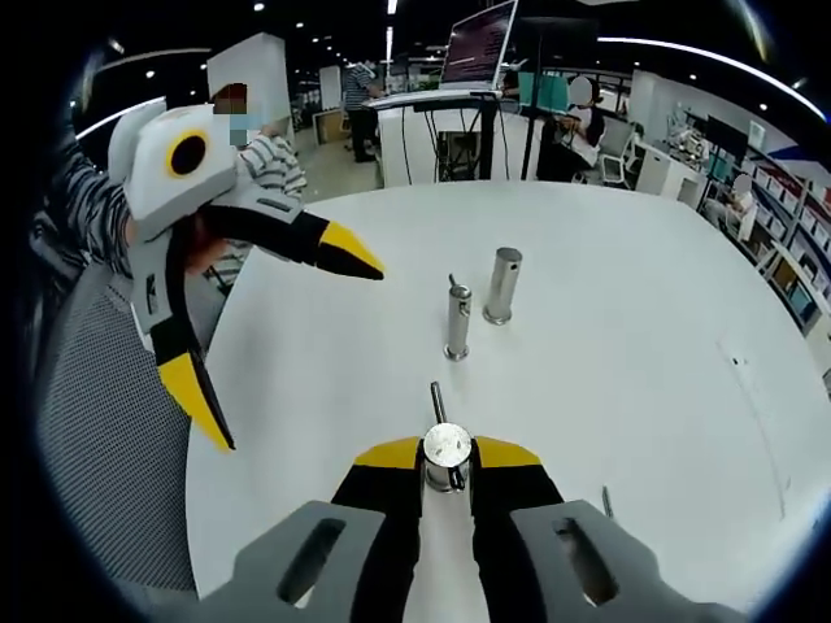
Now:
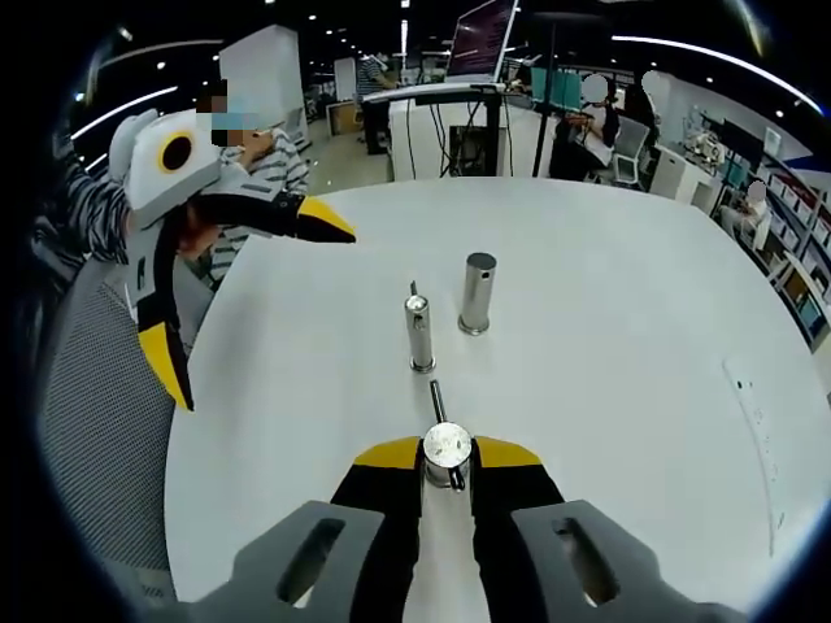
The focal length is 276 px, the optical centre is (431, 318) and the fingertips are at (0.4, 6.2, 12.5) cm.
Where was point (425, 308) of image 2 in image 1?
[468, 295]
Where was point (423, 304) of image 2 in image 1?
[467, 292]
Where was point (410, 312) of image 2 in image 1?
[456, 299]
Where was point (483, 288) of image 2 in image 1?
[510, 279]
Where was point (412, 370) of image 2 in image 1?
[445, 357]
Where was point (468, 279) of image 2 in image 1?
[496, 271]
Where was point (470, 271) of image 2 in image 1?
[499, 263]
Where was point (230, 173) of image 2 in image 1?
[244, 182]
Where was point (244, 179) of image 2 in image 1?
[260, 192]
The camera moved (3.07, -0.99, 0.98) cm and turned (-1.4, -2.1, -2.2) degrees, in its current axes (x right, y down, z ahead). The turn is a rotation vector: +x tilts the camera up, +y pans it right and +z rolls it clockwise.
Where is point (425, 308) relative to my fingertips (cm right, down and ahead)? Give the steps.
Match in image 1: (468, 295)
Lens distortion: small
Without the rotation = (468, 295) rotated by (1.4, 2.1, 2.2) degrees = (479, 290)
Parallax in x = 479 - 425 = 54 px
Pixels from centre = 479 - 431 = 48 px
Depth = (focal length × move right - pixels from centre × move ahead) / parallax = (276 × 3.07 - 48 × 0.98) / 54 = (847.32 - 47.04) / 54 = 800.28 / 54 = 14.8 cm
Right of the camera = (x - centre x) × depth / focal length = (425 - 431) × 14.8 / 276 = -0.3 cm
Down from the camera = (y - centre y) × depth / focal length = (308 - 318) × 14.8 / 276 = -0.5 cm
Offset = (right, down, depth) - fingertips = (-0.3, -0.5, 14.8) - (0.4, 6.2, 12.5) = (-0.7, -6.7, 2.3) cm
Would the fingertips close on that exact spot? no
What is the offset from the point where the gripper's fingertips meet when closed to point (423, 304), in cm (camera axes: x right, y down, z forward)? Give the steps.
Match in image 1: (467, 292)
Lens distortion: small
Without the rotation = (467, 292) rotated by (1.4, 2.1, 2.2) degrees = (479, 287)
Parallax in x = 479 - 423 = 56 px
Pixels from centre = 479 - 431 = 48 px
Depth = (focal length × move right - pixels from centre × move ahead) / parallax = (276 × 3.07 - 48 × 0.98) / 56 = (847.32 - 47.04) / 56 = 800.28 / 56 = 14.3 cm
Right of the camera = (x - centre x) × depth / focal length = (423 - 431) × 14.3 / 276 = -0.4 cm
Down from the camera = (y - centre y) × depth / focal length = (304 - 318) × 14.3 / 276 = -0.7 cm
Offset = (right, down, depth) - fingertips = (-0.4, -0.7, 14.3) - (0.4, 6.2, 12.5) = (-0.8, -6.9, 1.8) cm
Would the fingertips close on that exact spot? no
